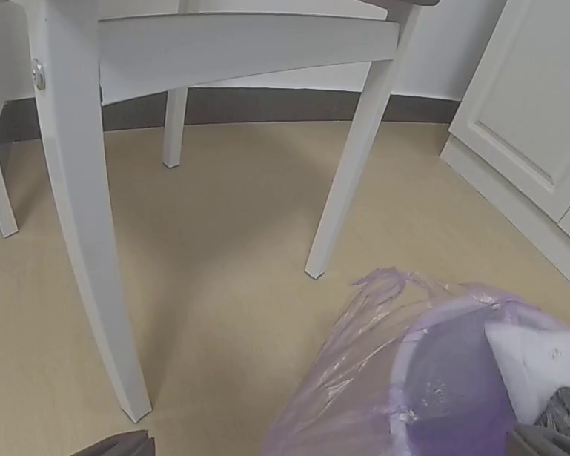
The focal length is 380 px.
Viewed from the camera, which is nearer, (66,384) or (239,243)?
(66,384)

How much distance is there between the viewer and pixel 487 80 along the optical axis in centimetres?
85.2

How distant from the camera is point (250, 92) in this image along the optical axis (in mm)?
902

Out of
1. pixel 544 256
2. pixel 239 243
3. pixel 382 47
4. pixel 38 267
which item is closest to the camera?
pixel 382 47

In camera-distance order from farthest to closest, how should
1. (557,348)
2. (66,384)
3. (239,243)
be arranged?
(239,243) → (66,384) → (557,348)

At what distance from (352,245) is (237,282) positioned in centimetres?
22.8

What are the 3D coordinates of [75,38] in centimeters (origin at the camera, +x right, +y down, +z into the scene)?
(-9.0, -8.1, 14.6)

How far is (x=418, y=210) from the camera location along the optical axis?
2.673 feet

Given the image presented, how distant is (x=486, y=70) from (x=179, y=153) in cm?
75.5

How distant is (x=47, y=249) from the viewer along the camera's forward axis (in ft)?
1.761

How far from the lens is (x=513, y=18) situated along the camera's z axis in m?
0.751

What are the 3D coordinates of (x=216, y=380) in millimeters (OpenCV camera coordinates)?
(-85, 182, 442)

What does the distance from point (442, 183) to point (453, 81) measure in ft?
1.540

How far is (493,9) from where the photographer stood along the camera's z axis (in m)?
1.010

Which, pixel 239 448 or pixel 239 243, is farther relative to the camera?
pixel 239 243

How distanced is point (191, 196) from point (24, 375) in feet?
1.329

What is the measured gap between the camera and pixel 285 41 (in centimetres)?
24.5

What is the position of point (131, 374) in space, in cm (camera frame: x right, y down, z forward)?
(-14.0, 13.0, 32.3)

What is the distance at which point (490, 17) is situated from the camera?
1.028m

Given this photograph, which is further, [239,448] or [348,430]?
[239,448]

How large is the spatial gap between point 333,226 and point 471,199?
0.556 metres

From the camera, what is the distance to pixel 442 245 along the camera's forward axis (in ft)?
2.411

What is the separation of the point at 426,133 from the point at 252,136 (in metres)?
0.603
